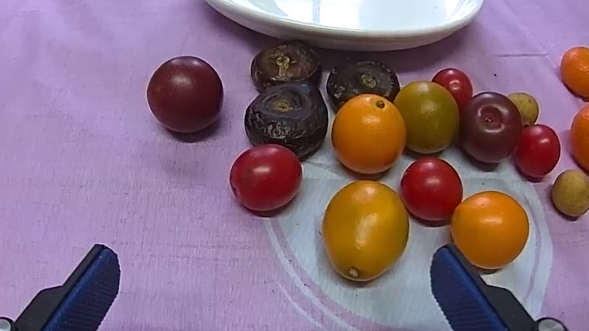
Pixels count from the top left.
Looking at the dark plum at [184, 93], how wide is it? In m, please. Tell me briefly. The dark plum at [184, 93] measures 0.041 metres across.
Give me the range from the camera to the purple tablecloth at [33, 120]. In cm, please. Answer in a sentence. The camera is separated from the purple tablecloth at [33, 120] by 21.3 centimetres.
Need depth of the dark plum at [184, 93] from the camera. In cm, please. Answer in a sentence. The range from the camera to the dark plum at [184, 93] is 18.7 centimetres.
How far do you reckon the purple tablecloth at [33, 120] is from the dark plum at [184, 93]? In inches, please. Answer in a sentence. The direct distance between the purple tablecloth at [33, 120] and the dark plum at [184, 93] works out to 4.6 inches.
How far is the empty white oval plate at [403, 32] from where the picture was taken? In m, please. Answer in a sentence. The empty white oval plate at [403, 32] has a depth from the camera of 0.212 metres.
